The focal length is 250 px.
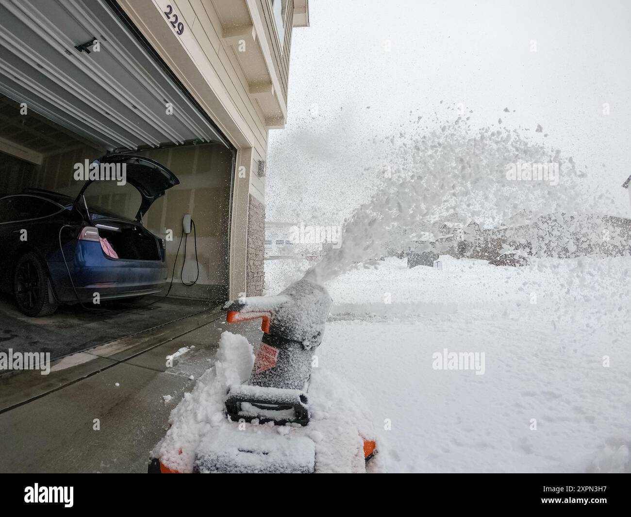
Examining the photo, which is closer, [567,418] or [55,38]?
[567,418]

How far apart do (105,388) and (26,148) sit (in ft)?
21.1

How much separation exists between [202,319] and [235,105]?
12.1 ft

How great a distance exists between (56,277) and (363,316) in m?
3.91

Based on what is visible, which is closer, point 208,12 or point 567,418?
point 567,418

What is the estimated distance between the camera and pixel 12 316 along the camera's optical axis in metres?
2.84

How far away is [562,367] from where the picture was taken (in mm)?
2162

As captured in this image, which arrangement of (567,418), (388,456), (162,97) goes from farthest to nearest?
(162,97), (567,418), (388,456)

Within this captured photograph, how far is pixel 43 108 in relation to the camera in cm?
415

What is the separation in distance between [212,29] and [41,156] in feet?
16.0

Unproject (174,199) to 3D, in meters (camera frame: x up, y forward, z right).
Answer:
(1.34, 5.68, -3.21)

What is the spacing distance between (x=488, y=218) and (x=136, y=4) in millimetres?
3743

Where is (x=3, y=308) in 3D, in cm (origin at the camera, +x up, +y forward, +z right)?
(-60, 302, -377)

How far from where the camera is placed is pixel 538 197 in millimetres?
2270

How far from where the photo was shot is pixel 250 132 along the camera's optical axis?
5.05 metres

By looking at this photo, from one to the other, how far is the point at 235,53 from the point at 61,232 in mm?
3853

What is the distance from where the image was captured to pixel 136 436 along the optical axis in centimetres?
132

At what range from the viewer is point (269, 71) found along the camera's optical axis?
15.6 feet

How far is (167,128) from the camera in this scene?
493cm

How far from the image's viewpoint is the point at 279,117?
618 centimetres

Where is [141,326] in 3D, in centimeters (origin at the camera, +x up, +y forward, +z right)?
(-88, 323, -226)

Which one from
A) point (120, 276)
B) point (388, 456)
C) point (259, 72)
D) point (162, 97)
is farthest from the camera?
point (259, 72)

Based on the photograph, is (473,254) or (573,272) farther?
(473,254)
